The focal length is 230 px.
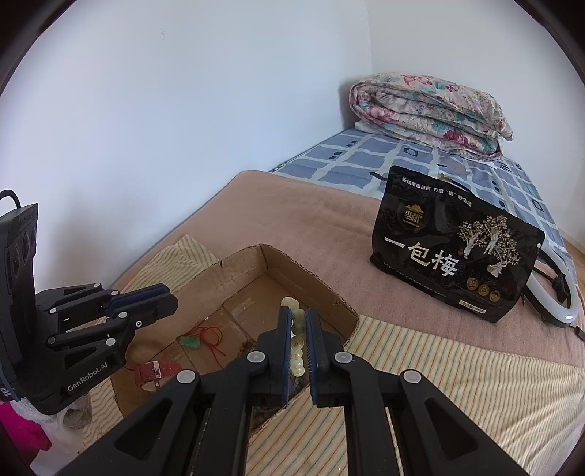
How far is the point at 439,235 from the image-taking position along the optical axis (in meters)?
0.241

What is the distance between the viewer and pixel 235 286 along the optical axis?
0.968 feet

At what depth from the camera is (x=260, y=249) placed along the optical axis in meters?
0.291

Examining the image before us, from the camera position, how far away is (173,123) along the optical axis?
1.151 ft

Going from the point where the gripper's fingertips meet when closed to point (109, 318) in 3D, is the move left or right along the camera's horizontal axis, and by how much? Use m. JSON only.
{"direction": "left", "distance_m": 0.125}

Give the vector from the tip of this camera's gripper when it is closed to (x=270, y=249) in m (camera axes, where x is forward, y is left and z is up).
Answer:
(0.149, 0.030, 0.043)

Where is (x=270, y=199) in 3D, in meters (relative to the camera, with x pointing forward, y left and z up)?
(0.477, 0.052, 0.120)

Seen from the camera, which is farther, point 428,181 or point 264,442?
point 428,181

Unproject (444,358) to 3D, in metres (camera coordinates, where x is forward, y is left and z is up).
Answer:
(0.205, -0.182, -0.125)

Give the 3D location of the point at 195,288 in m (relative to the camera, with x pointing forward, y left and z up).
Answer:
(0.255, 0.121, -0.041)

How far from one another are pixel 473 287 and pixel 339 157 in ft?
1.931

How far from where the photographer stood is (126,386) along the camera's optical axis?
0.559 feet

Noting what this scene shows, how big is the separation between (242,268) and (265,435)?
0.207 metres

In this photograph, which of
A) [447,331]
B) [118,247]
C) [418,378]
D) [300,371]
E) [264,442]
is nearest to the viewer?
[418,378]

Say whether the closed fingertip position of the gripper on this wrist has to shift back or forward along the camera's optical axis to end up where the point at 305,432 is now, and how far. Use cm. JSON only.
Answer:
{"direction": "forward", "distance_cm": 4.6}

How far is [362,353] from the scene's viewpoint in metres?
0.233

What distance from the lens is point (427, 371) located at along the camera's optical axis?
200 millimetres

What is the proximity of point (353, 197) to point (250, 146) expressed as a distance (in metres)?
0.315

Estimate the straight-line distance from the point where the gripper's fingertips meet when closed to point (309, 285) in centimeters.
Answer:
12.5

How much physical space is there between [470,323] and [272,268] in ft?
0.973

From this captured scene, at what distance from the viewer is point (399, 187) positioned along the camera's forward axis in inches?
10.08

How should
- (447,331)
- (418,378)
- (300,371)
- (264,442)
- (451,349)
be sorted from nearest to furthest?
(418,378), (300,371), (264,442), (451,349), (447,331)

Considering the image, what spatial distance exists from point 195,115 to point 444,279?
1.789ft

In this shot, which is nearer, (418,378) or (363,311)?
(418,378)

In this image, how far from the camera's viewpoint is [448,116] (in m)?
0.623

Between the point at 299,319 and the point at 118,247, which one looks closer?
the point at 299,319

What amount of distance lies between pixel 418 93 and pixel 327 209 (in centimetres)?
72.0
